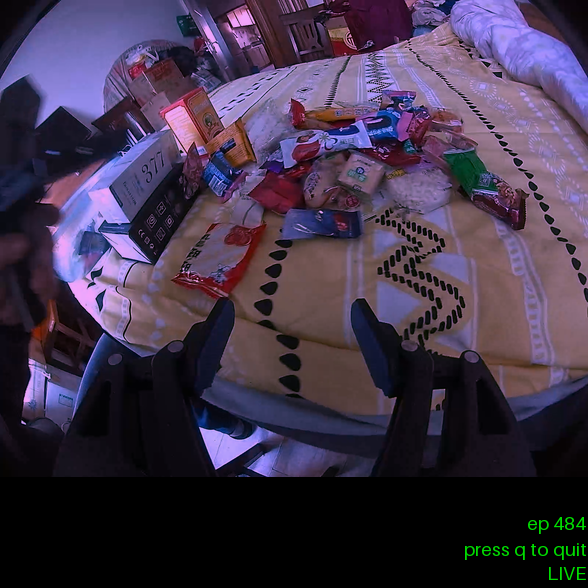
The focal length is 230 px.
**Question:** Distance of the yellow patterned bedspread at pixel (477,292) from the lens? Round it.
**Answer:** 0.13m

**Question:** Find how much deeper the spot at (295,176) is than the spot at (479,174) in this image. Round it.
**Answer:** 0.11m

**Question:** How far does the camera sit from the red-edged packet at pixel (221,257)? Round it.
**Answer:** 0.22m

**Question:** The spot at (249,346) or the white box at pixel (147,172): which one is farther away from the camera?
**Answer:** the white box at pixel (147,172)

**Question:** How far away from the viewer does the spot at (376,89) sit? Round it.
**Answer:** 0.45m

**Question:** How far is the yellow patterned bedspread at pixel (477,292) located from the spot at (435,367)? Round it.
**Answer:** 0.11m

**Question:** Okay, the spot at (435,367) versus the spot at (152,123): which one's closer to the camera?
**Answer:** the spot at (435,367)

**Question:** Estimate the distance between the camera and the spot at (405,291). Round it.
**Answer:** 0.15m

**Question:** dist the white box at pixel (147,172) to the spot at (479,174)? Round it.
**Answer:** 0.41m

